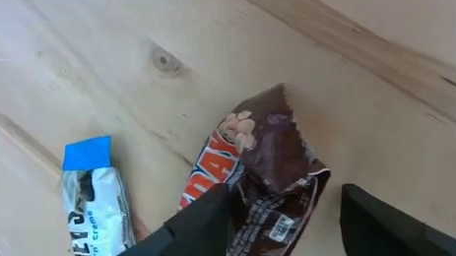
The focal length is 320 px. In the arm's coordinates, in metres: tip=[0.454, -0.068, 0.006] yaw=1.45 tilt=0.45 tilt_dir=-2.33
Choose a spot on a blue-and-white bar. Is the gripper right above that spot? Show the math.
Blue-and-white bar: at (94, 204)
Where the gripper would land: (292, 201)
Gap right in the picture ≈ -0.080 m
Gap up in the picture ≈ -0.007 m
Picture right, in the arm's axes = (cos(yaw), sin(yaw)) = (cos(1.45), sin(1.45)) = (0.121, 0.993)
Picture up, in the arm's axes = (-sin(yaw), cos(yaw)) = (-0.993, 0.121)
Move = gap right × picture right + gap up × picture up = -0.080 × (0.121, 0.993) + (-0.007) × (-0.993, 0.121) = (-0.003, -0.080) m
New position = tip + move = (0.454, -0.068) + (-0.003, -0.080) = (0.451, -0.148) m
Length of the move = √((-0.003)² + (-0.080)²) = 0.080 m
Lined up (within 0.02 m)? 0.080 ≥ 0.02, so no
